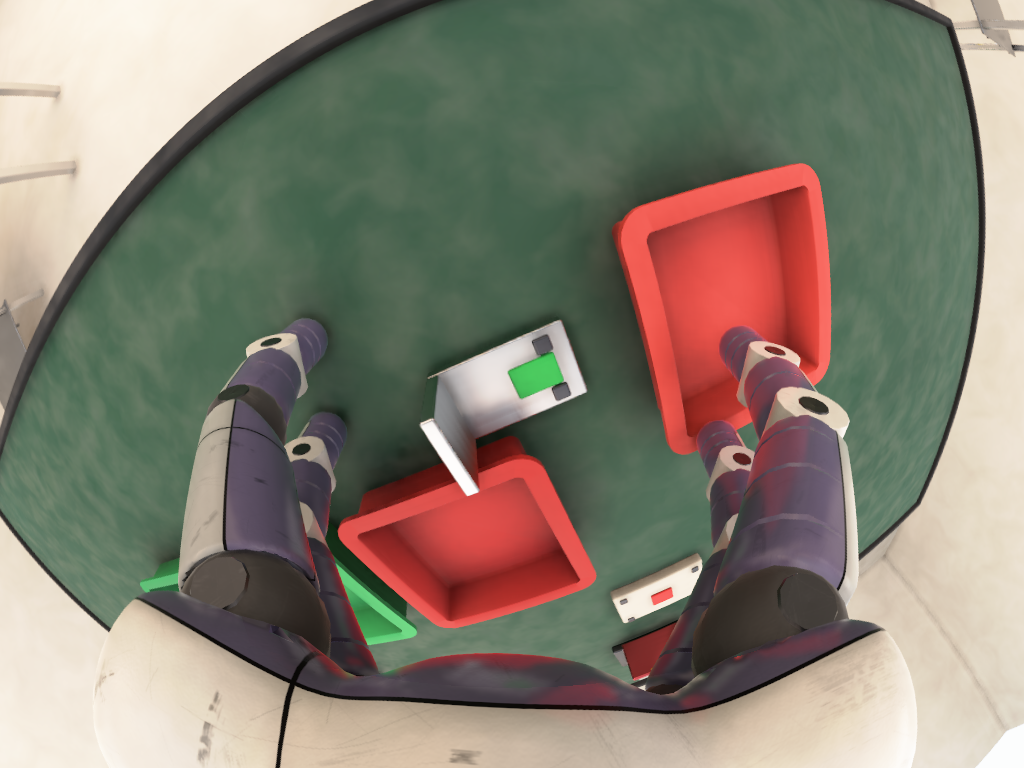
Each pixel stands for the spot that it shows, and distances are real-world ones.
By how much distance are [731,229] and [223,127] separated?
0.303 meters

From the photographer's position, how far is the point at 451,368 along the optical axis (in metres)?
0.212

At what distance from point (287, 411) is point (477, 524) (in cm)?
18.5

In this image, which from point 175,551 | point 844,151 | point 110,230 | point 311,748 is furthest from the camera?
point 175,551

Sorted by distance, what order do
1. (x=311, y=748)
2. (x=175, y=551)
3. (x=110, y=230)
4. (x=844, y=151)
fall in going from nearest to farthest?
(x=311, y=748) < (x=110, y=230) < (x=844, y=151) < (x=175, y=551)

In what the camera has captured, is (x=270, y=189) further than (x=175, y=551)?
No

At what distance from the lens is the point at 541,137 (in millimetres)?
169

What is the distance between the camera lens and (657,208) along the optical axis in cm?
15.4

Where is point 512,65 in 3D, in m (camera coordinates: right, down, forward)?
(0.000, -0.161, 0.149)

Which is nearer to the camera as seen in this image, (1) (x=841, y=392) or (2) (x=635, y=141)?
(2) (x=635, y=141)

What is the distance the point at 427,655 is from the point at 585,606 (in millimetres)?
202

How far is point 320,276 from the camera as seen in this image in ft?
0.611

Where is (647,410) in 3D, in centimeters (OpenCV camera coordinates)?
(9.2, 1.8, 25.1)

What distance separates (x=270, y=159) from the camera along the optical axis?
153 millimetres

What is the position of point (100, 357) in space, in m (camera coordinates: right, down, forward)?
(-0.317, -0.020, 0.175)

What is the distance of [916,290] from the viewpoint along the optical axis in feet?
0.786

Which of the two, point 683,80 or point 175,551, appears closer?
point 683,80

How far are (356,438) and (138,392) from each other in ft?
0.613

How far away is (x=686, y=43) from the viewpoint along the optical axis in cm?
14.6

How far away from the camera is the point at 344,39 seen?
0.417 feet

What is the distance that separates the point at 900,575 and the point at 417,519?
538.0 cm

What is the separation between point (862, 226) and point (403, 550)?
1.488 ft

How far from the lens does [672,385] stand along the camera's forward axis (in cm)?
19.7
